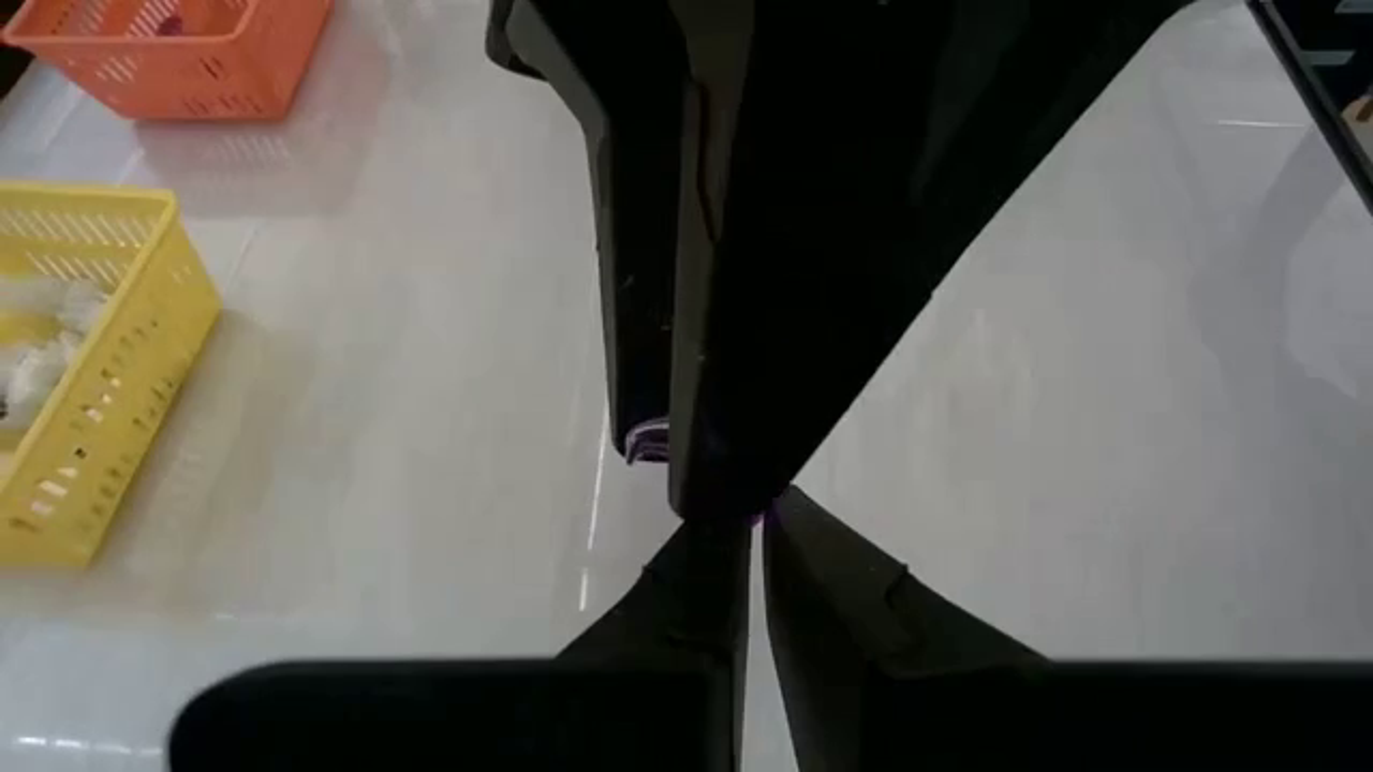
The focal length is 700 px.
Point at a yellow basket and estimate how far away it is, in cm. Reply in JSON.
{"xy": [97, 234], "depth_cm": 28.9}
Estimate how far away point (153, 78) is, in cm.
34.3
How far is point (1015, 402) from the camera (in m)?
0.287
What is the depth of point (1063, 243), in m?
0.329
